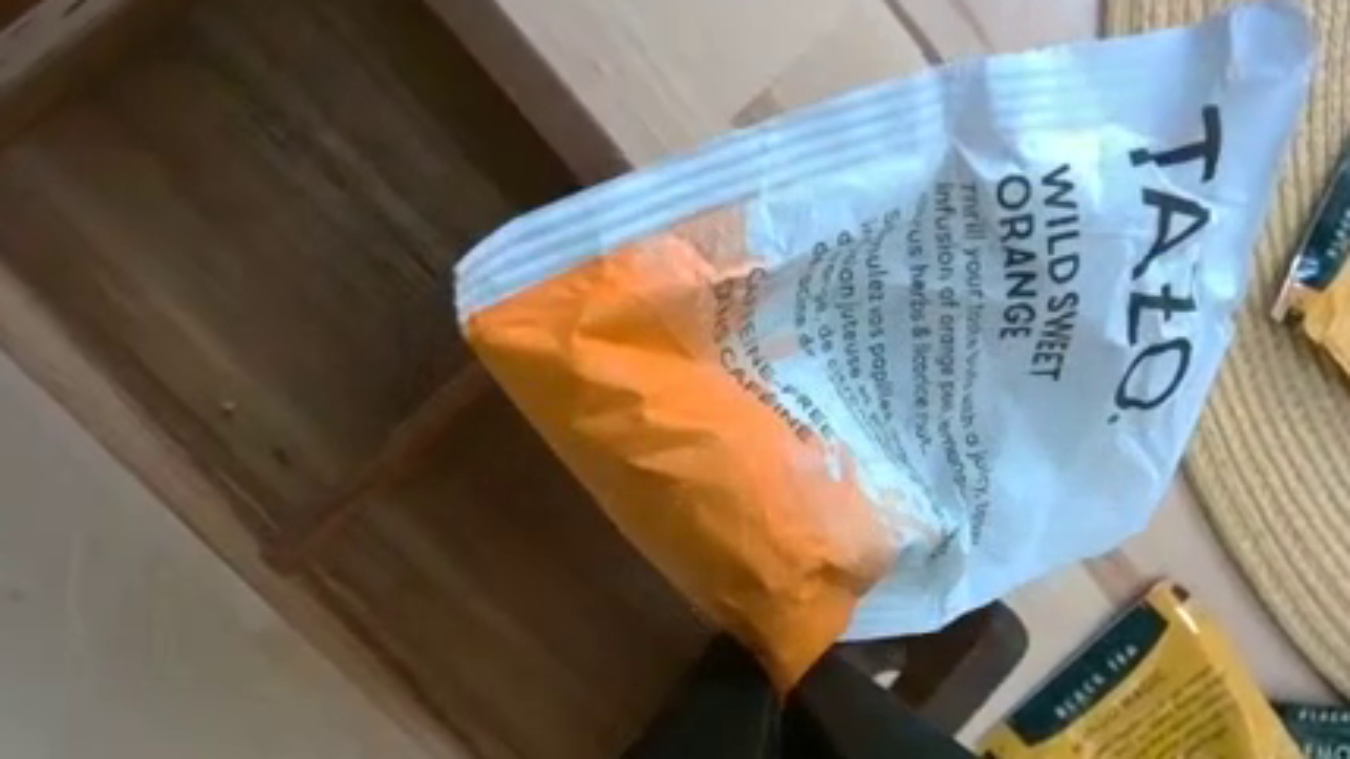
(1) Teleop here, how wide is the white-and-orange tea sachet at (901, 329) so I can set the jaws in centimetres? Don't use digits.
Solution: Seven centimetres
